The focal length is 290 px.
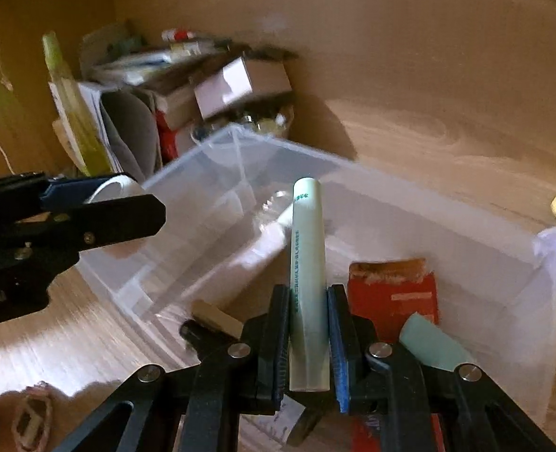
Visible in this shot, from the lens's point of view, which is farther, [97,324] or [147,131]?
[147,131]

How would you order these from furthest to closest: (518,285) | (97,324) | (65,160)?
(65,160)
(97,324)
(518,285)

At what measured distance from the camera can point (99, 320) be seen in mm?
202

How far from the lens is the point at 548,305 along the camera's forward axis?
114mm

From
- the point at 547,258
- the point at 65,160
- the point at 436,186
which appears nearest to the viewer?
the point at 547,258

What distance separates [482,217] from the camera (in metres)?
0.14

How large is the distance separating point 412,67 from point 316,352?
0.24m

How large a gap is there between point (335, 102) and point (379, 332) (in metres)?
0.23

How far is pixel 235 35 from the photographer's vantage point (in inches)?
11.15

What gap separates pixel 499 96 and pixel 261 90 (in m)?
0.21

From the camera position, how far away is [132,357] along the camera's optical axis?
0.588ft

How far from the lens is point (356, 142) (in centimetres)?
29.4

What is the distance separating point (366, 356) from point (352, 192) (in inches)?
5.27

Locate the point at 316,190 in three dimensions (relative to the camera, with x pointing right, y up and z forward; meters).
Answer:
(0.021, 0.019, 0.156)

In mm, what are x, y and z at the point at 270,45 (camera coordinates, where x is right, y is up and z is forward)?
(-12, 194, 271)

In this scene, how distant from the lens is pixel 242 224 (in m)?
0.26

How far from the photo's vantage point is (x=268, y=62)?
260mm

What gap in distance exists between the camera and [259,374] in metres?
0.07

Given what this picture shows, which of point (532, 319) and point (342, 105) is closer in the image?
point (532, 319)

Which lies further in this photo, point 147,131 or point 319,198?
point 147,131

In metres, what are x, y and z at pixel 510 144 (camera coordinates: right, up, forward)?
(0.206, 0.074, 0.192)

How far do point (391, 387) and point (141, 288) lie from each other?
194 mm

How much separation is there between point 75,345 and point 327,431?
20.4 centimetres
